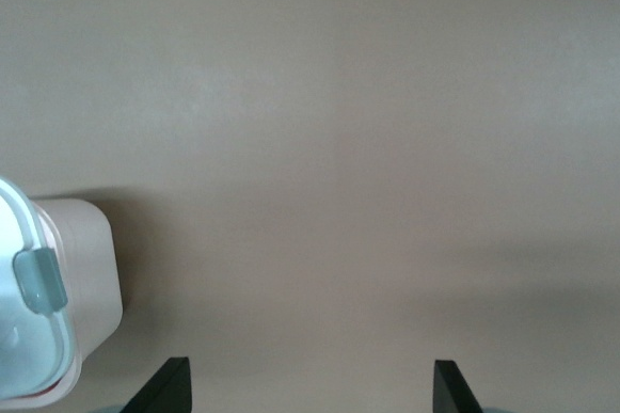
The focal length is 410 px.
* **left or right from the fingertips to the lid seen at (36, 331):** left
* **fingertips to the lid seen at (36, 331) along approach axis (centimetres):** 24.6
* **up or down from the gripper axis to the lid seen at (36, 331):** down
